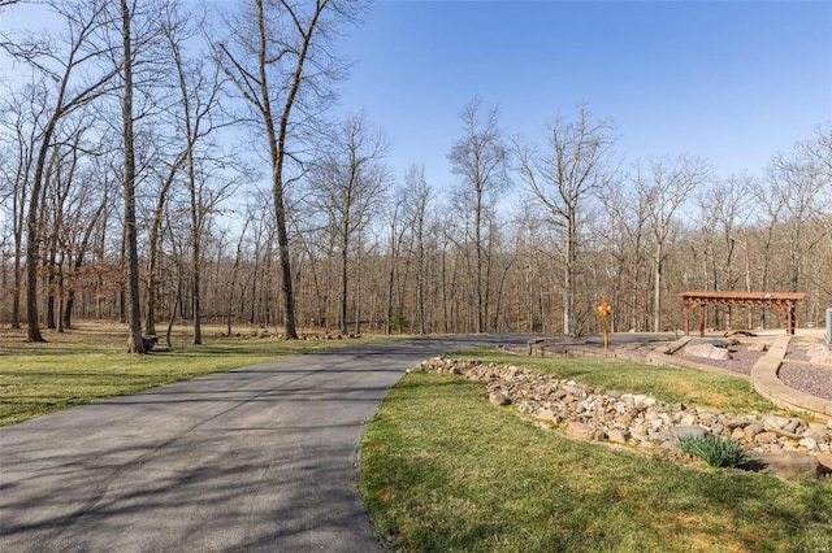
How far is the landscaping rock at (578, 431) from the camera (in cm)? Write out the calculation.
Edge pixels: (565, 428), (595, 433)
True size: about 36.6 cm
Size in pixels = sqrt((595 - 565)^2 + (433 - 428)^2) = 30 px
Focal length: about 410 px
Distance from the camera = focal length * true size / size in pixels = 410 * 36.6 / 30 = 500.2 cm
